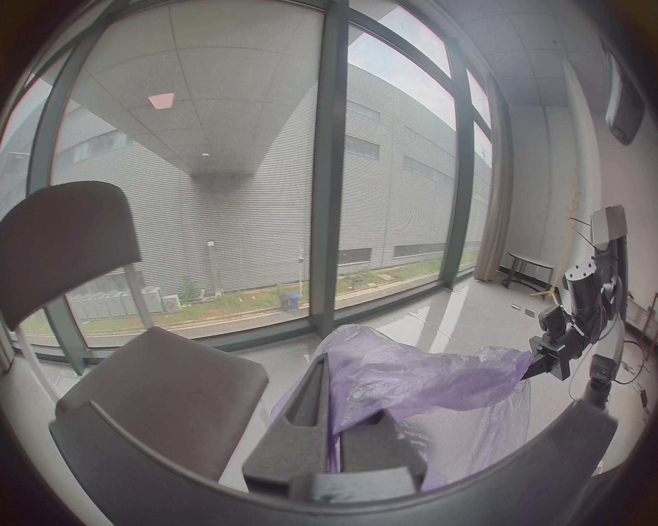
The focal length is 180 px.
Query: what is distance of the spot at pixel <394, 214> to the camera
Result: About 1.108 meters.
Query: need distance the spot at pixel <365, 293> to the spot at pixel <376, 241>
Result: About 0.355 meters.
Query: Along the viewing direction, how far away is the spot at pixel <422, 240>?
Result: About 1.326 meters.
